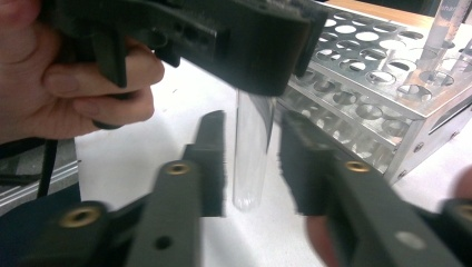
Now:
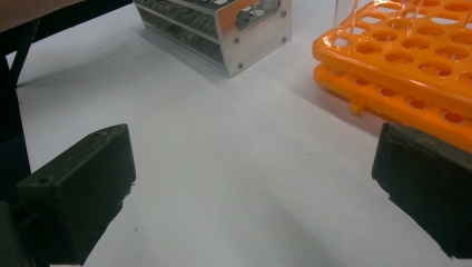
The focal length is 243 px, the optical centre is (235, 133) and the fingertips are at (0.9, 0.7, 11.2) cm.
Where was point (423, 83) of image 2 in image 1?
out of view
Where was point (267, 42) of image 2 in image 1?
[440, 141]
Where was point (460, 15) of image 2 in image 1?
out of view
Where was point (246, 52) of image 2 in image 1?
[417, 158]
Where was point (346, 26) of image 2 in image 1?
out of view
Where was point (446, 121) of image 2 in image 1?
out of view
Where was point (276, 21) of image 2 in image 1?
[462, 116]
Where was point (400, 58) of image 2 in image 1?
out of view
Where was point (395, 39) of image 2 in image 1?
out of view
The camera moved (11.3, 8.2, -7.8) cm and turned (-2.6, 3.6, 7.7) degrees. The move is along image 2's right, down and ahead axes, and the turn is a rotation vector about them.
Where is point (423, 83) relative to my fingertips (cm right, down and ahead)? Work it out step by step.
In image 1: out of view, so can't triangulate
Depth by eye ≈ 15.0 cm
Right of the camera = (x - centre x) · depth / focal length = (423 - 235) · 15.0 / 243 = 11.6 cm
Down from the camera = (y - centre y) · depth / focal length = (83 - 133) · 15.0 / 243 = -3.1 cm
Offset = (right, down, depth) - fingertips = (11.6, -3.1, 15.0) - (0.9, 0.7, 11.2) = (10.7, -3.8, 3.8) cm
Would the fingertips close on that exact spot? no
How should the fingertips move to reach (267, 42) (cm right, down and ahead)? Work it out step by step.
In image 1: (440, 141)
Lens distortion: small
Without the rotation = (440, 141) rotated by (2.6, -3.6, -7.7) degrees = (414, 105)
Parallax in x = 414 - 267 = 147 px
Pixels from centre = 414 - 235 = 179 px
Depth = (focal length · move right - pixels from centre · move ahead) / parallax = (243 · 11.3 - 179 · (-7.8)) / 147 = (2745.9 - (-1396.2)) / 147 = 4142.1 / 147 = 28.2 cm
Right of the camera = (x - centre x) · depth / focal length = (267 - 235) · 28.2 / 243 = 3.7 cm
Down from the camera = (y - centre y) · depth / focal length = (42 - 133) · 28.2 / 243 = -10.6 cm
Offset = (right, down, depth) - fingertips = (3.7, -10.6, 28.2) - (0.9, 0.7, 11.2) = (2.8, -11.3, 17.0) cm
Would the fingertips close on that exact spot? no
